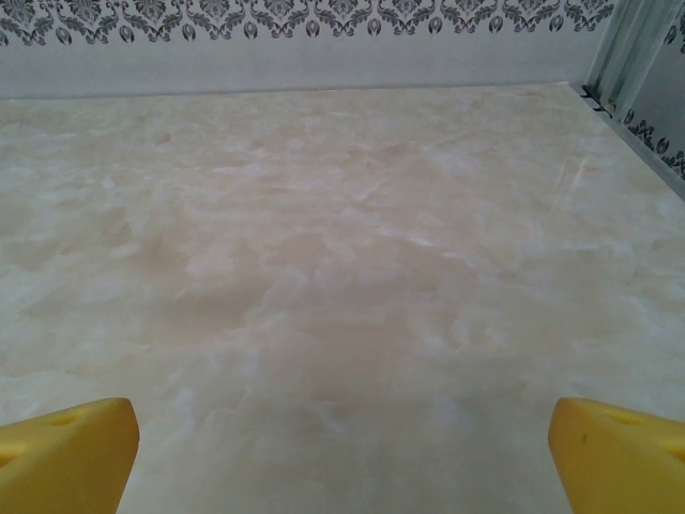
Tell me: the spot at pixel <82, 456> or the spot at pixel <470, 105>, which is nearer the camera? The spot at pixel <82, 456>.
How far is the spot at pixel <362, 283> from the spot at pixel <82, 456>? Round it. Roughly 17 cm.
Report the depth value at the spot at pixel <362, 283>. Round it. Roughly 23 cm.
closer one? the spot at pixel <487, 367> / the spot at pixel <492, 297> The spot at pixel <487, 367>.
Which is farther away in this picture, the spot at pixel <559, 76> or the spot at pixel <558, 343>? The spot at pixel <559, 76>.
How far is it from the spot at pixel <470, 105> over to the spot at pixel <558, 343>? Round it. Roughly 25 cm.
